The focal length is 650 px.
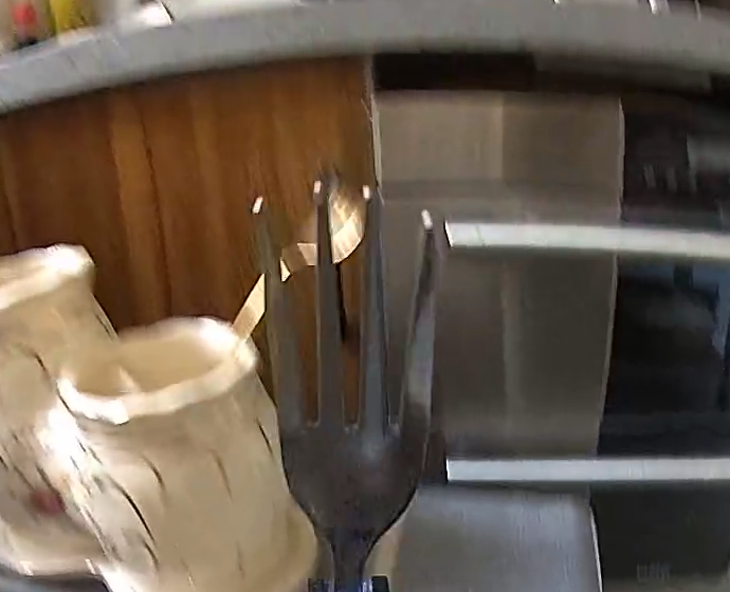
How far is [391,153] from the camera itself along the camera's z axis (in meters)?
0.516

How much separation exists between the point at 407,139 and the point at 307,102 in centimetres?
8.4

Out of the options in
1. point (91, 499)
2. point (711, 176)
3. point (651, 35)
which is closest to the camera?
point (91, 499)

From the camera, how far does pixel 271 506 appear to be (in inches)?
9.67

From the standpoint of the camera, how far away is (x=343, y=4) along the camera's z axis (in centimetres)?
45.5

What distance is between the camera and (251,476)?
235mm

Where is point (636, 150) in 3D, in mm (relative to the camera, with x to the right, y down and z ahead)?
(220, -128, 497)

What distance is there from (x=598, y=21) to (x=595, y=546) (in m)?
0.371

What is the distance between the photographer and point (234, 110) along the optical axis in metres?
0.512

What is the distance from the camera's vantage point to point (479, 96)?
499 mm

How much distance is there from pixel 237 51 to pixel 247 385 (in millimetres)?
327

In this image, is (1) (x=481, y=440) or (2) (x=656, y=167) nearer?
(2) (x=656, y=167)

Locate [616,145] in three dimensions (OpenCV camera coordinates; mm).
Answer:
(202, -131, 498)

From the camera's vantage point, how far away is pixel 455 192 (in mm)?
521

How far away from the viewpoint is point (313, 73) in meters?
0.499

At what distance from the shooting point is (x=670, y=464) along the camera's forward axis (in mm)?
541

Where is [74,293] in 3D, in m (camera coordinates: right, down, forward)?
(-0.124, -0.005, 0.263)

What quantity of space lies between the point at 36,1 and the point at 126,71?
2.159ft

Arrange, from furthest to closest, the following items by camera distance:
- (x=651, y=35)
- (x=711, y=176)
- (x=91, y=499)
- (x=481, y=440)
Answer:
(x=481, y=440)
(x=711, y=176)
(x=651, y=35)
(x=91, y=499)

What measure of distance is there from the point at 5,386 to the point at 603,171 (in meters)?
0.454

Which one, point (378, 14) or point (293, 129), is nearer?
point (378, 14)

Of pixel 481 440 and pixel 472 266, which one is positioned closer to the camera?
pixel 472 266

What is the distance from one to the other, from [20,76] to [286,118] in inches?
9.16
